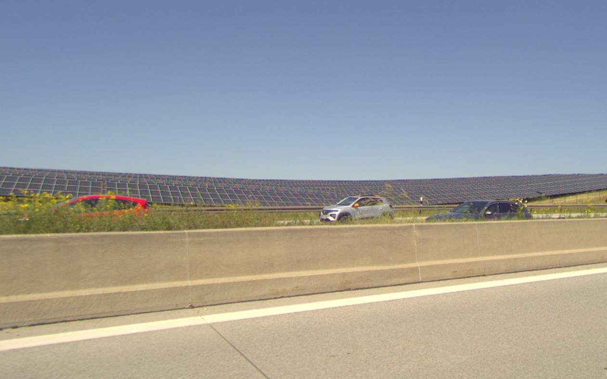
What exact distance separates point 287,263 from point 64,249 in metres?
2.68

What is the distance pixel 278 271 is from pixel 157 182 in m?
50.2

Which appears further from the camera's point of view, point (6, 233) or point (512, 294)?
point (512, 294)

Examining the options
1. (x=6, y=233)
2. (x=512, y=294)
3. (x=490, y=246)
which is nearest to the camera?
(x=6, y=233)

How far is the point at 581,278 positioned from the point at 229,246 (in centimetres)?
582

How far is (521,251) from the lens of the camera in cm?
871

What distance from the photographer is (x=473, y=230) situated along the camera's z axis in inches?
325

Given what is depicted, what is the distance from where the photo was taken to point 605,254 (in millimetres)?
9937

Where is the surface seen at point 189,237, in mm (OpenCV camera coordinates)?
(-1419, 578, 6032)

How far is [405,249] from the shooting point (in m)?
7.55

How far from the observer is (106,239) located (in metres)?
5.56

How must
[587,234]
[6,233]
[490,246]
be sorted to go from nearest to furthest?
1. [6,233]
2. [490,246]
3. [587,234]

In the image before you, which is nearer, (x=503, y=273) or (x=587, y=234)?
(x=503, y=273)

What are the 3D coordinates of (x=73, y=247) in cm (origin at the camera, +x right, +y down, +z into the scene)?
(-252, 61, 537)

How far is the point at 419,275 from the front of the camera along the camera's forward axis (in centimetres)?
752

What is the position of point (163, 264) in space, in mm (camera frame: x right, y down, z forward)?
(-1667, 857, 5804)

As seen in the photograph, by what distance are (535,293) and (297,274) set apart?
3338mm

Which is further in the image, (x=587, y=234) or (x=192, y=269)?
(x=587, y=234)

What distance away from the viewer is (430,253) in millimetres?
7737

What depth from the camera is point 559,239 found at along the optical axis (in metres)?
9.33

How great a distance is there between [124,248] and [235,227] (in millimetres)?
1346

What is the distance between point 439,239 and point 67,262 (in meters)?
5.49

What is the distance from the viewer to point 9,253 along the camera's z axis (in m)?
5.14
